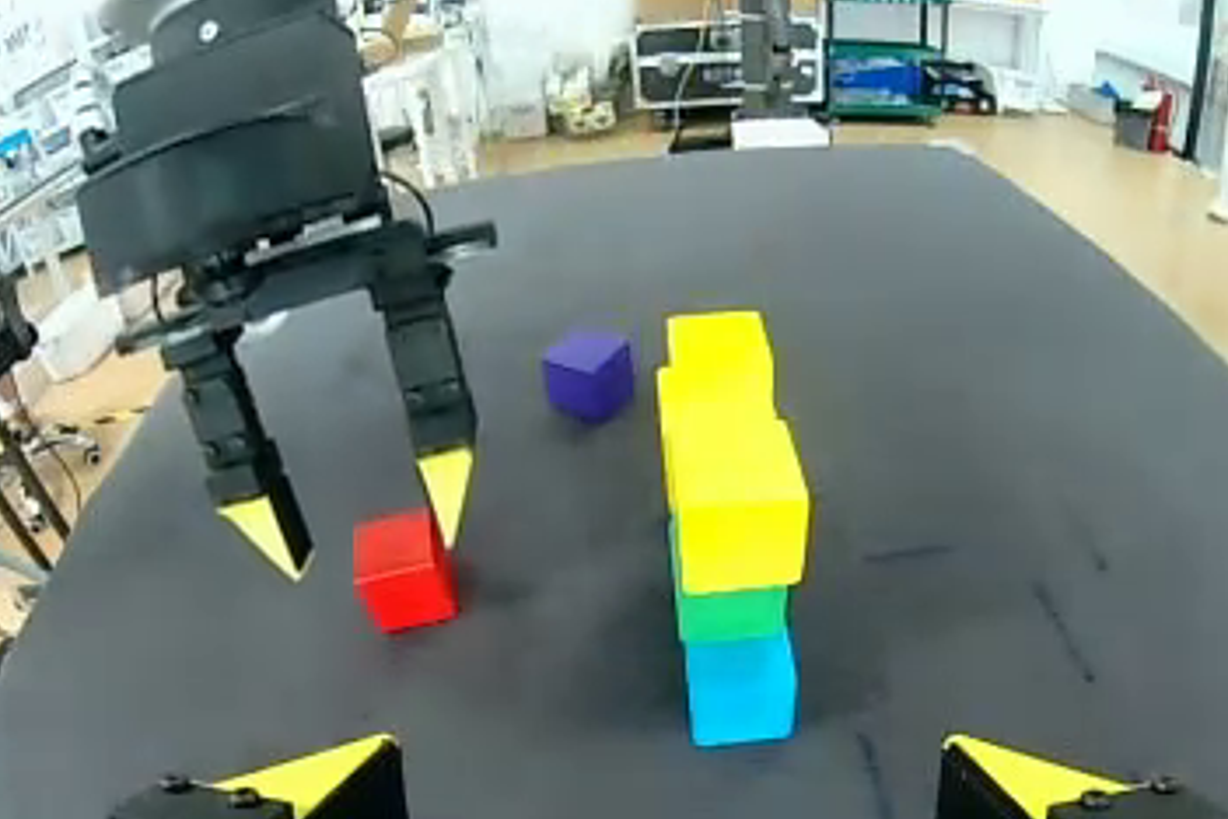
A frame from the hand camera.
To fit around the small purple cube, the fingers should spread 42 mm.
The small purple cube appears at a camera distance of 327 mm.
